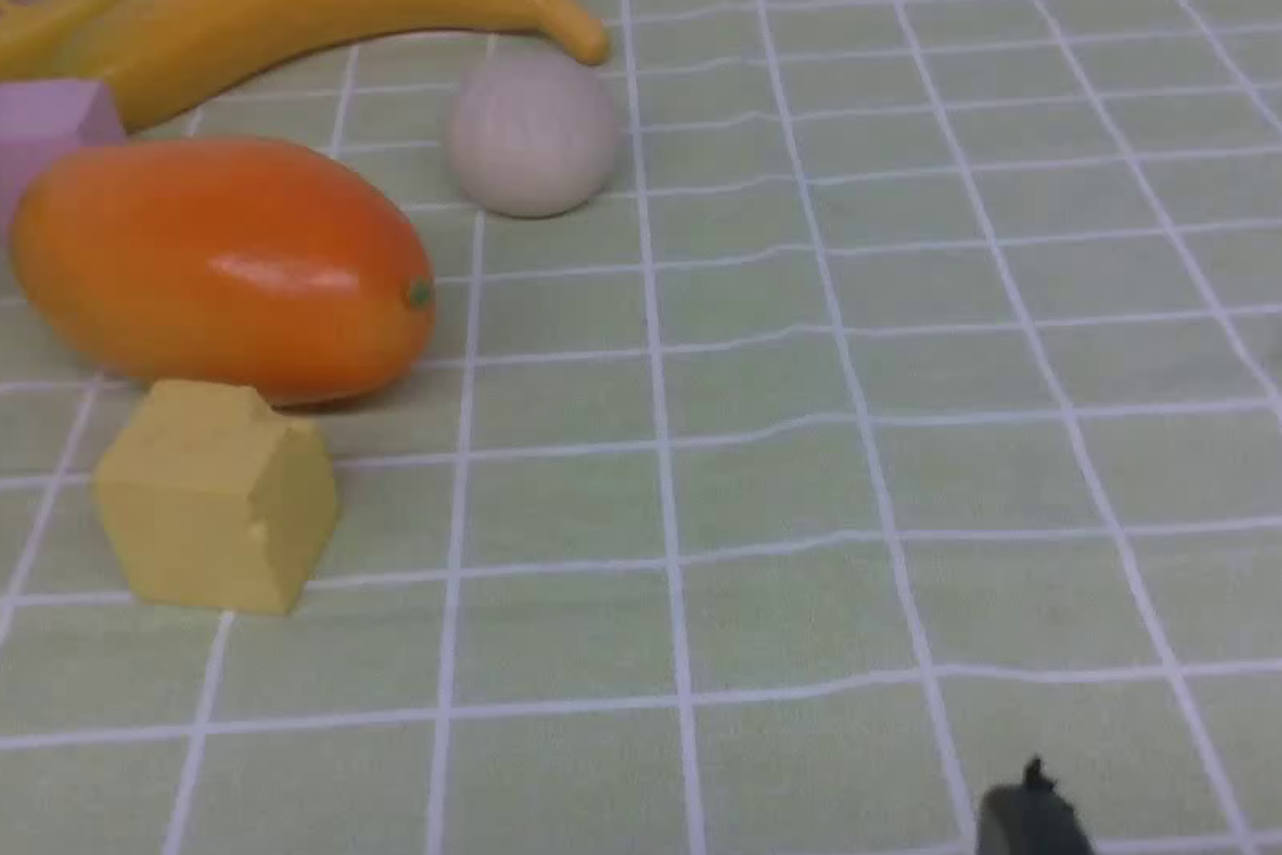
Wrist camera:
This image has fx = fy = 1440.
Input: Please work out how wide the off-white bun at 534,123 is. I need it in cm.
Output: Around 5.1 centimetres, I'd say.
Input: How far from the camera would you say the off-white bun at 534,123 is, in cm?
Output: That's 41.0 centimetres.
